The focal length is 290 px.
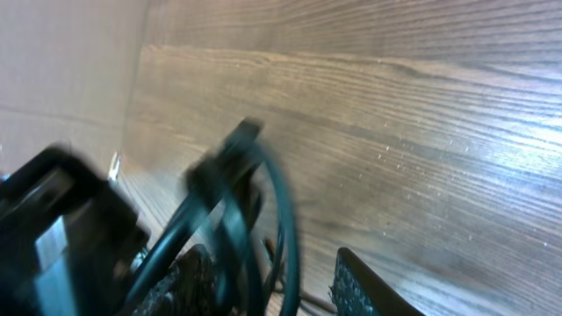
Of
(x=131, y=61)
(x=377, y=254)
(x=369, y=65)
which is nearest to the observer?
(x=377, y=254)

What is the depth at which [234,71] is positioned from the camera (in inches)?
17.44

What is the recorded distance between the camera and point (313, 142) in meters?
0.330

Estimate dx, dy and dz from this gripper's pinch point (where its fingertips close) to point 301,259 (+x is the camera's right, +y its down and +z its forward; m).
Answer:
(0.026, 0.083, 0.231)

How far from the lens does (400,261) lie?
25.4cm

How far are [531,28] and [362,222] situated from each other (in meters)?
0.203

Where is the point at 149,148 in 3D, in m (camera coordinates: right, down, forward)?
(-0.286, -0.017, 0.631)

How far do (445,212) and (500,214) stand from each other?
0.118 feet

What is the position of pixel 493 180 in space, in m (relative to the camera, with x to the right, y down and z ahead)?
(0.162, 0.018, 0.213)

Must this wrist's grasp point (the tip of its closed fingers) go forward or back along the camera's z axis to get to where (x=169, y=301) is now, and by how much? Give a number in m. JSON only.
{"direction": "back", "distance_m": 0.035}

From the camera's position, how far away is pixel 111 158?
75.1 cm

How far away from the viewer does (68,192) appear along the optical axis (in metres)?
0.119

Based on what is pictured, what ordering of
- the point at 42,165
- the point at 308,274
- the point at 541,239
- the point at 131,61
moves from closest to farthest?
the point at 42,165, the point at 541,239, the point at 308,274, the point at 131,61

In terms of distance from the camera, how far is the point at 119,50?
0.696 meters

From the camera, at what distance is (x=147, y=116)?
65.3 cm

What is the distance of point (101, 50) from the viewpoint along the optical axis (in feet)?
2.196

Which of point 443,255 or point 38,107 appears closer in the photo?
point 443,255

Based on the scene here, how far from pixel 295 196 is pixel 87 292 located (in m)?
0.263

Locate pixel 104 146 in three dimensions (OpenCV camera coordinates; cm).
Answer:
(-45.0, -2.6, 73.0)

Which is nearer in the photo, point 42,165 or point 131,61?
point 42,165

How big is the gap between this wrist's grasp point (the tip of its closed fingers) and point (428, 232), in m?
0.195

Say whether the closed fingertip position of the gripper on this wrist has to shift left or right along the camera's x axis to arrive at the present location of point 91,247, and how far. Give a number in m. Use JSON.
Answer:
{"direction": "left", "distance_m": 0.067}

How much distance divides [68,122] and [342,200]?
2.241 feet

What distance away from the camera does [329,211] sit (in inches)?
12.12

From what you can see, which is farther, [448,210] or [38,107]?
[38,107]

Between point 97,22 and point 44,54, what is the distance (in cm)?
13.2
